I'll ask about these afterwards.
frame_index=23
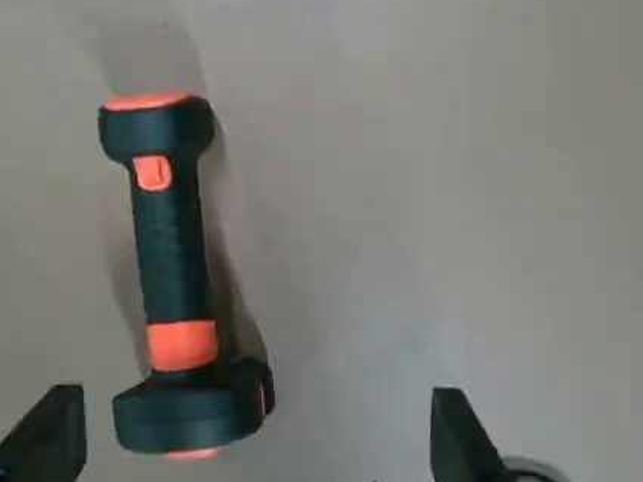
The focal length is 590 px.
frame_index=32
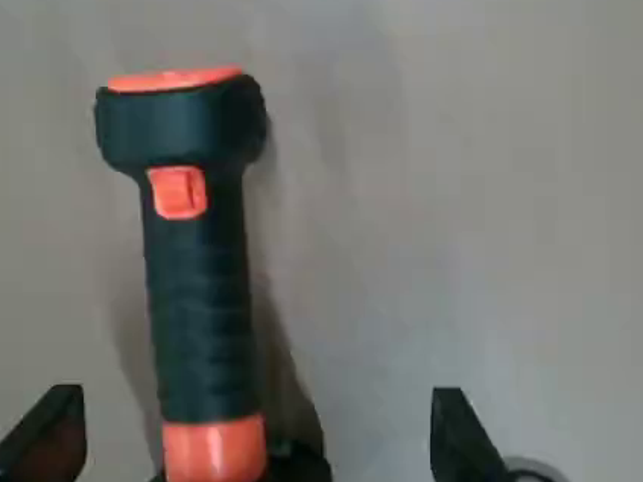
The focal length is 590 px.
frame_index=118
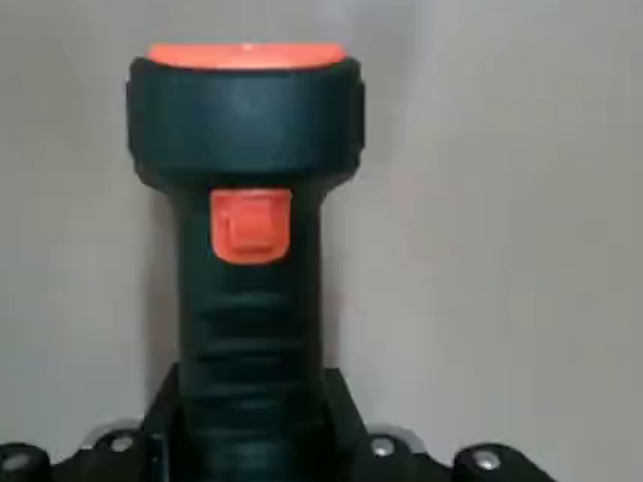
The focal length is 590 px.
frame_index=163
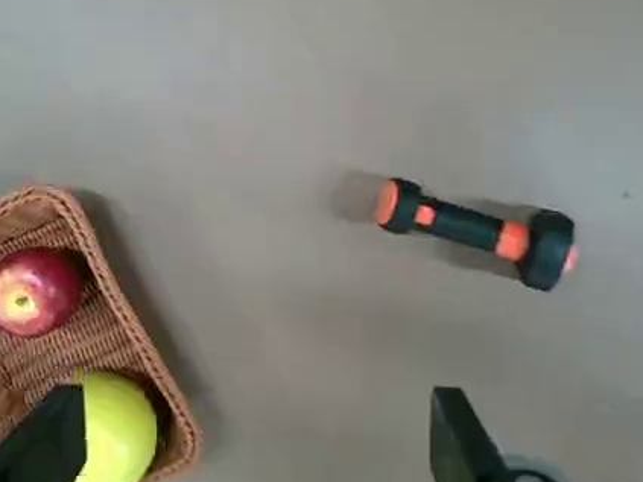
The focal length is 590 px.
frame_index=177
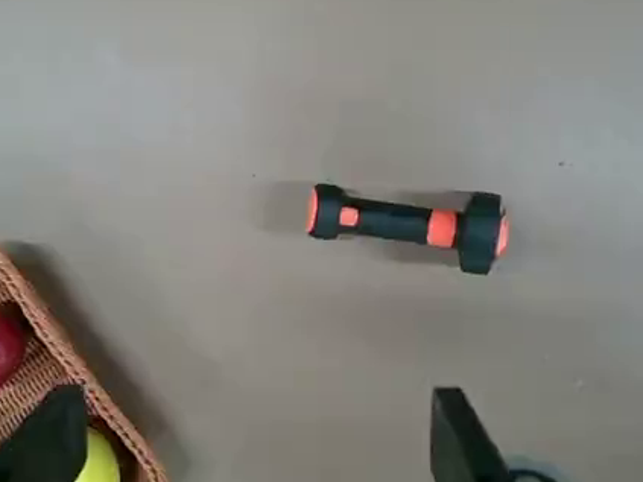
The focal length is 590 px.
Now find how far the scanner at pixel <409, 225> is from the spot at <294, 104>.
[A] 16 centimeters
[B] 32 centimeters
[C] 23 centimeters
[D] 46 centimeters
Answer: A
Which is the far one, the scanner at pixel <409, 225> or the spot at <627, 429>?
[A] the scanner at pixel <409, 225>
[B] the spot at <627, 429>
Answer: B
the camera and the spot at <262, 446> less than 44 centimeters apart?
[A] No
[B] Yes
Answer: A
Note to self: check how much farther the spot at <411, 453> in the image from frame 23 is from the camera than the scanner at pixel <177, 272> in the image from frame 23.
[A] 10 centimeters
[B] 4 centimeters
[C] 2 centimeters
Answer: A
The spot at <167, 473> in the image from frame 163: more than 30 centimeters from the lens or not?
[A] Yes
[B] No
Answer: A
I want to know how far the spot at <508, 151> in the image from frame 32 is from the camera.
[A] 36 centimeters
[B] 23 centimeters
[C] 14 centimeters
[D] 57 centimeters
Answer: B
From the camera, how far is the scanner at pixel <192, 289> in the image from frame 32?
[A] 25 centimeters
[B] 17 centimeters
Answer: B
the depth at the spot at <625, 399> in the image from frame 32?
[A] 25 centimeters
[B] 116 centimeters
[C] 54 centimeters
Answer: A
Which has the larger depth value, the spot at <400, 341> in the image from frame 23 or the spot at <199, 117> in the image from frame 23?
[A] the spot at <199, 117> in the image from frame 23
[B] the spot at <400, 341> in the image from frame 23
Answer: B
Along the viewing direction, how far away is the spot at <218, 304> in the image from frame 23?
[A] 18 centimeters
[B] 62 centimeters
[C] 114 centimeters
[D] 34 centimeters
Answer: D
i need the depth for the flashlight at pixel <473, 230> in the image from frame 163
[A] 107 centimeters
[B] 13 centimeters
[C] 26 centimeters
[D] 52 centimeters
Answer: D
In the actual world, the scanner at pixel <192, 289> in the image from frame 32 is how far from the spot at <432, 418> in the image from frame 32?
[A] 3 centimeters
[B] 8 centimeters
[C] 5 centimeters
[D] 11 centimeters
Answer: B
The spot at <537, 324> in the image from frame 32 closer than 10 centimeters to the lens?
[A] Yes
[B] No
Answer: B
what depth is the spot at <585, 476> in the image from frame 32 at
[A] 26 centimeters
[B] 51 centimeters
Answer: A
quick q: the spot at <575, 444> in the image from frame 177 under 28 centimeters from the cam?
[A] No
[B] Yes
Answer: A
